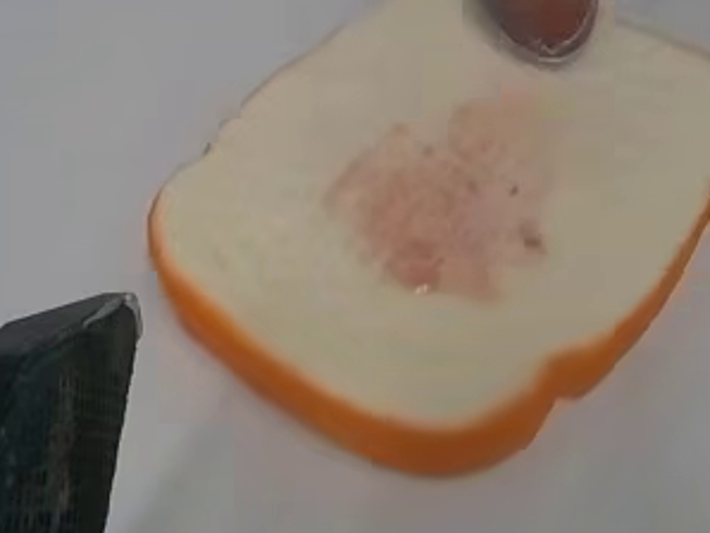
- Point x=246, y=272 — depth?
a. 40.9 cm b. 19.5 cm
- b
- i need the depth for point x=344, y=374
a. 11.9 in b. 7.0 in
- b
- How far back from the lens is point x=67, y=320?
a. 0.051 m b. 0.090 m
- b
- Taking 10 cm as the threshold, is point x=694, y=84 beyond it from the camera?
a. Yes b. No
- a
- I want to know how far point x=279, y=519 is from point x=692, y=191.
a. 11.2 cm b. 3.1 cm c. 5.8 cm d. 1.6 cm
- a
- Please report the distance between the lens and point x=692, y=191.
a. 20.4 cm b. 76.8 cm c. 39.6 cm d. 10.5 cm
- a
